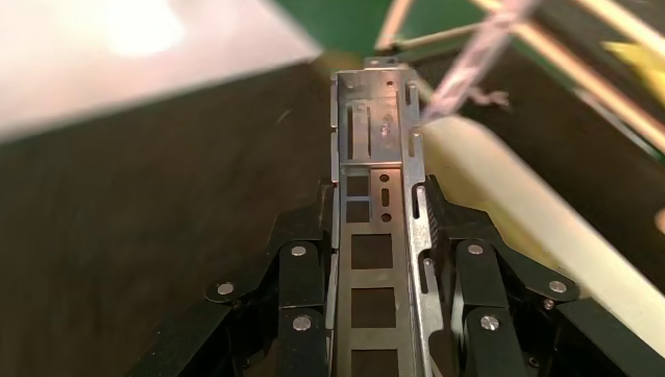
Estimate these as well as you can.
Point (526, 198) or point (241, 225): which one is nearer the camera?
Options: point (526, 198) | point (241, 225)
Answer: point (241, 225)
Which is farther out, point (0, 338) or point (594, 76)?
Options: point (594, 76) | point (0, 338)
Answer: point (594, 76)
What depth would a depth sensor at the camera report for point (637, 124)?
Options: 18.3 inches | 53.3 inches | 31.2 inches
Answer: 31.2 inches
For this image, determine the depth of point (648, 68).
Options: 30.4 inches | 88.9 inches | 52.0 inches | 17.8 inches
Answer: 30.4 inches
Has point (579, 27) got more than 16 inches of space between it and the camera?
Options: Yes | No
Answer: Yes
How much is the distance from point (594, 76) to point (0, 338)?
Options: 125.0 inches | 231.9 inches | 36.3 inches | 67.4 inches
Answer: 36.3 inches
